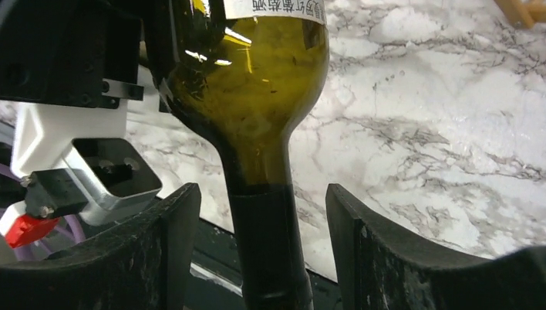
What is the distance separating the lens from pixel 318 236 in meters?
0.433

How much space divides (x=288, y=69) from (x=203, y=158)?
397 millimetres

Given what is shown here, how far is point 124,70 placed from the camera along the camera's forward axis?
0.190m

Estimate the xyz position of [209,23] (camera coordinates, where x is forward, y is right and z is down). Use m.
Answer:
(0.110, -0.021, -0.043)

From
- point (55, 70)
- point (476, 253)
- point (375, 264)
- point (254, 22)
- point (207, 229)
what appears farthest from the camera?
point (207, 229)

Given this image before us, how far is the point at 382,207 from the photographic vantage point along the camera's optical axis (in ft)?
1.340

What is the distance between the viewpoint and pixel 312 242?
435mm

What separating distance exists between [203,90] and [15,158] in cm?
10.8

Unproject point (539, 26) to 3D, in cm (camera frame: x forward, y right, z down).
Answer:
(36.4, 29.8, -14.3)

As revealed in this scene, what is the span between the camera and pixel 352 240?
0.097m

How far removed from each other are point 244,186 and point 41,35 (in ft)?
0.289

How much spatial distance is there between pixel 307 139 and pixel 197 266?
24.0 centimetres

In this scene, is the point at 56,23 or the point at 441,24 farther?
the point at 441,24

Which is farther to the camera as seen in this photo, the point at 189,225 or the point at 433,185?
the point at 433,185

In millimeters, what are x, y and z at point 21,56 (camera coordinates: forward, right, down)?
(111, -84, -33)

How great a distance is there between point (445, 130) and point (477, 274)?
393mm

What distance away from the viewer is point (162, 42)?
0.400 ft

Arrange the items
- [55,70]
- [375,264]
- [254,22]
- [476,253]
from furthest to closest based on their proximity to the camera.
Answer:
[476,253]
[55,70]
[254,22]
[375,264]

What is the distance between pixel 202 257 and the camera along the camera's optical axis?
48.4 centimetres

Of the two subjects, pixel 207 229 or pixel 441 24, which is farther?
pixel 207 229

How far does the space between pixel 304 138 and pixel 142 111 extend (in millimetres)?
274

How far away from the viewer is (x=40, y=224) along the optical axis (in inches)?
6.12

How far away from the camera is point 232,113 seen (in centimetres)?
11.9
